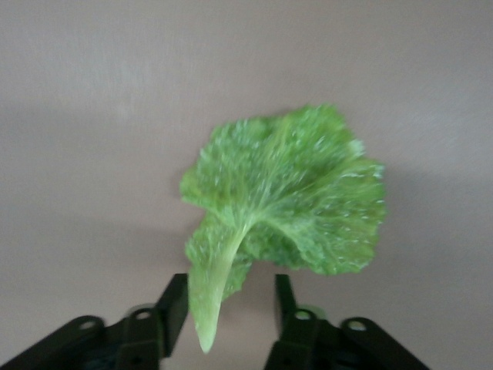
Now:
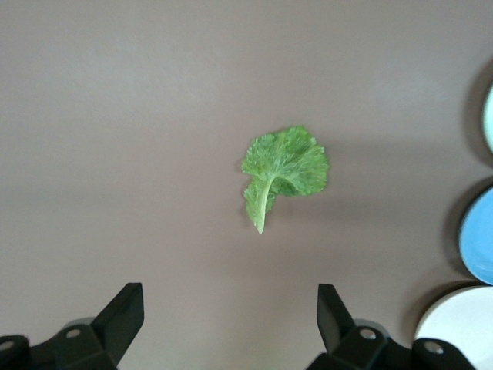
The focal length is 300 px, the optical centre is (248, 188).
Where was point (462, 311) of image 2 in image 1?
out of view
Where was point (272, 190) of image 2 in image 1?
[246, 248]
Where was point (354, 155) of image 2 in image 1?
[442, 194]
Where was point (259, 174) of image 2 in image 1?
[220, 210]
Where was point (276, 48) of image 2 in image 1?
out of view
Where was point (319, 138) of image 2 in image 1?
[371, 143]
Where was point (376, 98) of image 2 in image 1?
out of view
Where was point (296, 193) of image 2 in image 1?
[301, 263]
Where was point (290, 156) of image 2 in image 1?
[298, 178]
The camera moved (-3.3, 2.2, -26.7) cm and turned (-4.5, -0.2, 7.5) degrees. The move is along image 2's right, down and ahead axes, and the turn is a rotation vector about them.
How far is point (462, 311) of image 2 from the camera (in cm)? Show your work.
Match in image 1: out of view, so can't triangulate
Depth ≈ 53.2 cm
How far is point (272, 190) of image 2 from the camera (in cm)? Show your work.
Match in image 1: (246, 248)
Lens distortion: small
With the camera's turn undone = (246, 248) rotated by (4.5, 0.2, -7.5) degrees = (253, 224)
Disparity in y = 224 - 190 = 34 px
Pixels from centre = 224 - 188 = 36 px
Depth = (focal length × move down - pixels from centre × move ahead) / disparity = (300 × 2.2 - 36 × (-26.7)) / 34 = (660 - (-961.2)) / 34 = 1621.2 / 34 = 47.7 cm
